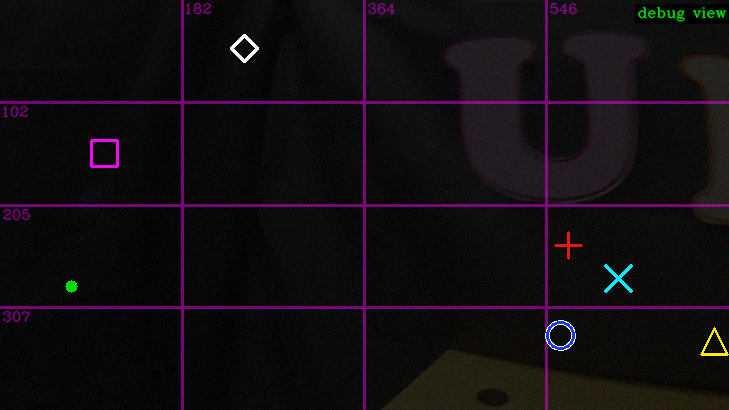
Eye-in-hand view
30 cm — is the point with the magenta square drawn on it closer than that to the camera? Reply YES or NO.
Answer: NO.
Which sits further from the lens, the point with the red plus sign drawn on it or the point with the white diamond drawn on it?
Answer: The point with the white diamond drawn on it.
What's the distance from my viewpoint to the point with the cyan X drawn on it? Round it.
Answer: 54 cm.
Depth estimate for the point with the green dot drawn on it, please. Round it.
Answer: 52 cm.
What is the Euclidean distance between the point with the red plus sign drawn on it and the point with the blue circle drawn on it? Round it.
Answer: 18 cm.
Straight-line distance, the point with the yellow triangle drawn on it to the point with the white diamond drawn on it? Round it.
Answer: 104 cm.
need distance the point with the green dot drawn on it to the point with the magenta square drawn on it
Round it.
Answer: 24 cm.
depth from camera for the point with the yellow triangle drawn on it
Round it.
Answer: 44 cm.
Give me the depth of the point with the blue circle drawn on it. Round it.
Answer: 60 cm.
